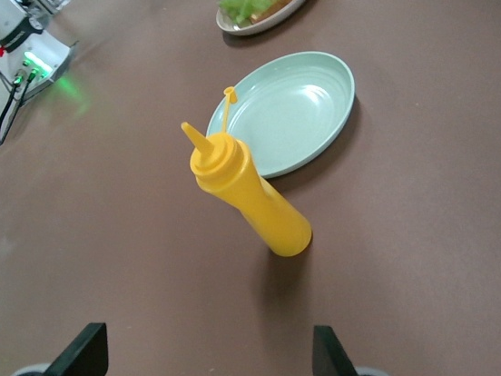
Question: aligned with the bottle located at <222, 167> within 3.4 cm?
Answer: no

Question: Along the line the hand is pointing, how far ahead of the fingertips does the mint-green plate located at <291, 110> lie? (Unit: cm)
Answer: 30 cm forward.

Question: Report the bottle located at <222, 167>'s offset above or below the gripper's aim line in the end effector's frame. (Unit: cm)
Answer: For the arm to point straight at the bottle located at <222, 167>, its up/down shift in the gripper frame is 8 cm up.

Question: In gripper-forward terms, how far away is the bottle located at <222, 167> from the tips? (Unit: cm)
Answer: 8 cm along the approach axis.

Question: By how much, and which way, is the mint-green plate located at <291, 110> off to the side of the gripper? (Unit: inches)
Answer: For the mint-green plate located at <291, 110>: 3 in to the right.

